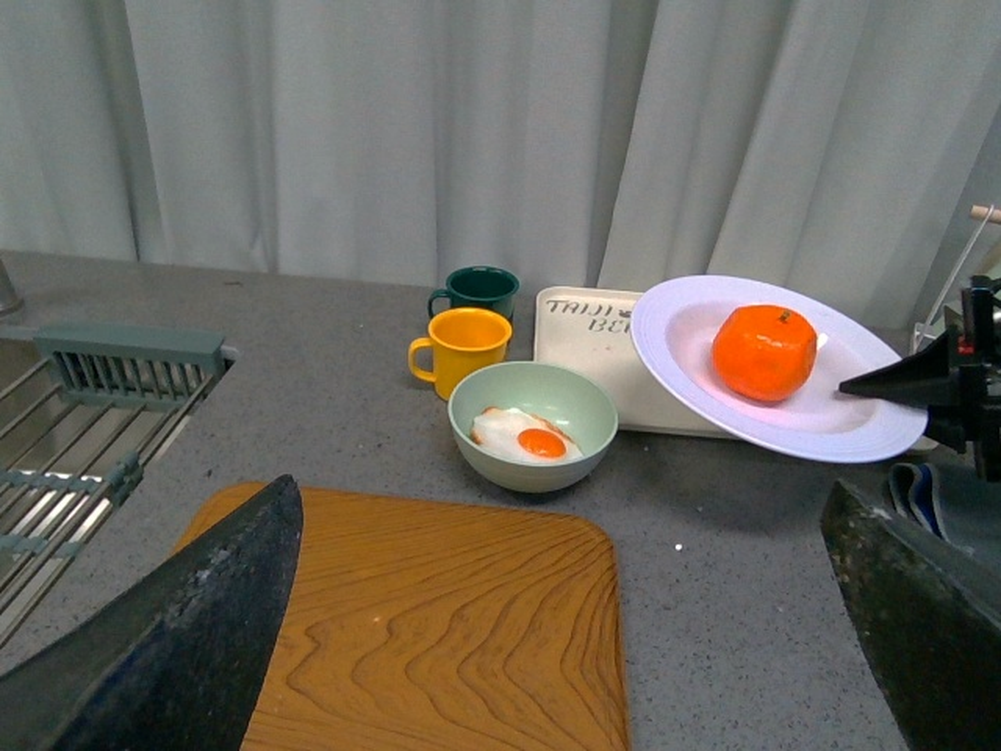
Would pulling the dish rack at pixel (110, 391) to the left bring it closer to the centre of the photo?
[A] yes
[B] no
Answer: B
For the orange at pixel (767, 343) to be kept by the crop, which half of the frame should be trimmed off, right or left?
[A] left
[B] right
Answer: A
